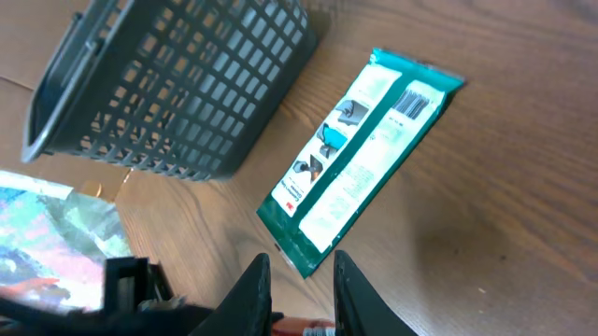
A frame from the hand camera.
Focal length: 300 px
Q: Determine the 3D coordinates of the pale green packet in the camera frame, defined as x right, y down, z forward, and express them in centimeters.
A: 11.0, -6.3, 38.3
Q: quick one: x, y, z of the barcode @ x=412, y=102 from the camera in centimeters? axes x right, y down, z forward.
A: 14.0, -7.8, 36.4
